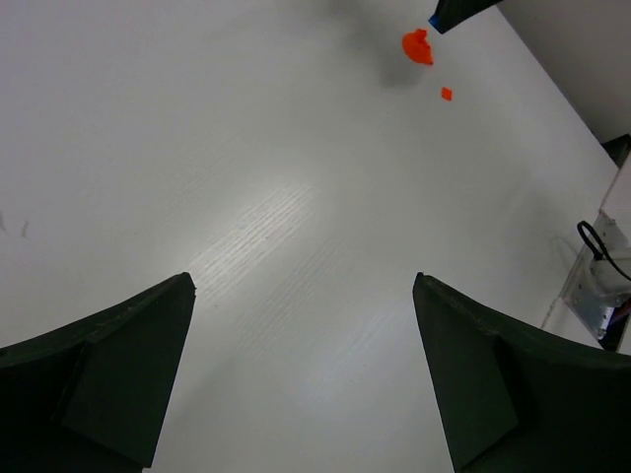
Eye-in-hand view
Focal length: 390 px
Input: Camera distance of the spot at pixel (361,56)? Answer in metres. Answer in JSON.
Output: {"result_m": 0.492}
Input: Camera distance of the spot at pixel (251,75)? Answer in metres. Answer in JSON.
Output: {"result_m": 0.418}
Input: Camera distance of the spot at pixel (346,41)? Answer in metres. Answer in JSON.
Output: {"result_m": 0.487}
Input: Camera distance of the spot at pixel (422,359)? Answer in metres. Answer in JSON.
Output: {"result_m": 0.418}
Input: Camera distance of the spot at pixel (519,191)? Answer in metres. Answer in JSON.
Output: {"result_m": 0.553}
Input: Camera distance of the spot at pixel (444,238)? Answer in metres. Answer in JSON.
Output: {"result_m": 0.472}
